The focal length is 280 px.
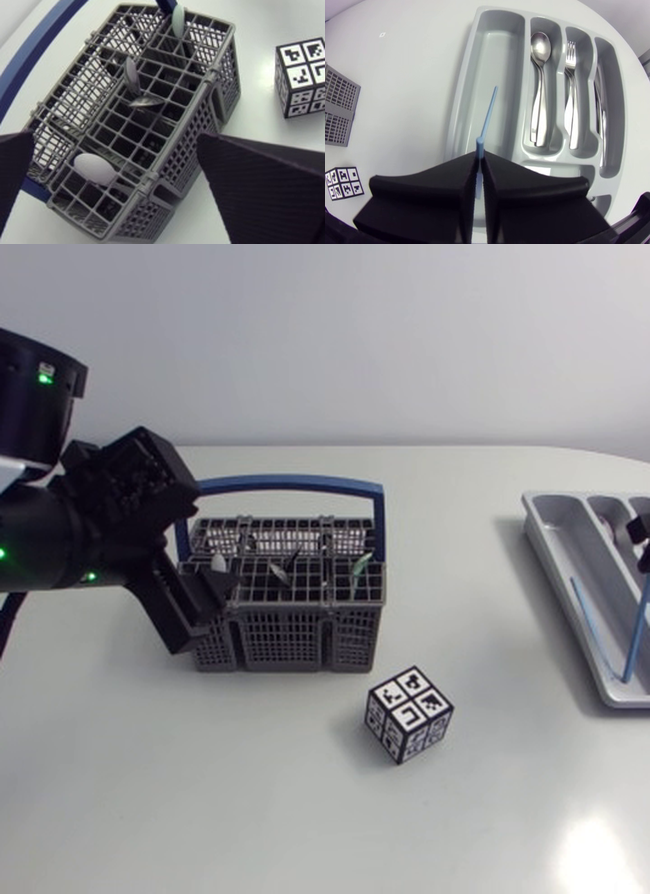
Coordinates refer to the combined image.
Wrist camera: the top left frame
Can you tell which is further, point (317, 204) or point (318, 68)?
point (318, 68)

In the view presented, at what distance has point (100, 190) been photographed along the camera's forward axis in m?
0.210

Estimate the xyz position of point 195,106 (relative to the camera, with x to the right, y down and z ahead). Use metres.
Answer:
(0.026, -0.012, 0.220)

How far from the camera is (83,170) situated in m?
0.193

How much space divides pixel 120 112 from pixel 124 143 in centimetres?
2.9

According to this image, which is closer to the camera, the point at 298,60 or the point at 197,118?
the point at 197,118

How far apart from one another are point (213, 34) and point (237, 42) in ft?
0.429

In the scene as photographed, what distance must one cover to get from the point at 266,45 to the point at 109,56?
21.9 cm

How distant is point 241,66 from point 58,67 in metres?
0.314

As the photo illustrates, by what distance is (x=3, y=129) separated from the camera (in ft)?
1.435

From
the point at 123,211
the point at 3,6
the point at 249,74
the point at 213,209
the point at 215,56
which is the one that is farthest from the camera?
the point at 3,6

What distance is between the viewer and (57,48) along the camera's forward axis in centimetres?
49.1

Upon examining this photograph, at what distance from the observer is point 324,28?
1.095 feet

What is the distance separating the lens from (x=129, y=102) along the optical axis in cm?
23.7

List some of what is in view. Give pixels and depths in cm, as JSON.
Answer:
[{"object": "metal spoon", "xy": [145, 100], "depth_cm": 22.9}]

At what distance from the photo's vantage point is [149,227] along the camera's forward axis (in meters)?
0.253

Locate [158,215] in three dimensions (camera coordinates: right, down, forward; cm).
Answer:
(-0.1, 9.1, 26.0)

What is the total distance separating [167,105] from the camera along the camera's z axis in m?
0.227
